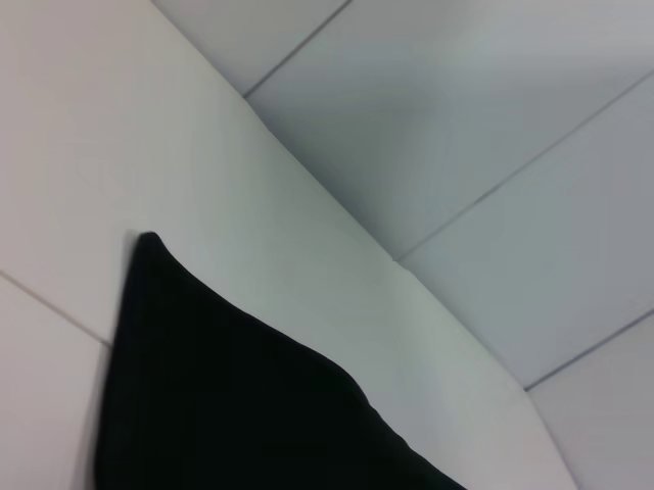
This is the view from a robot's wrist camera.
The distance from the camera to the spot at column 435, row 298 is 108.0 cm.
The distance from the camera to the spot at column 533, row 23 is 87.3 cm.
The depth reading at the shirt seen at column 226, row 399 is 36.5 cm.
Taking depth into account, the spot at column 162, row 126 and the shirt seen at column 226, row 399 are 29.4 cm apart.
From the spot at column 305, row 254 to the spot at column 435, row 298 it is 47.8 cm.
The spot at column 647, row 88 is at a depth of 93.6 cm.
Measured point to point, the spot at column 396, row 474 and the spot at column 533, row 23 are 66.4 cm apart.
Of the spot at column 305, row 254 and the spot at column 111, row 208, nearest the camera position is the spot at column 111, row 208.
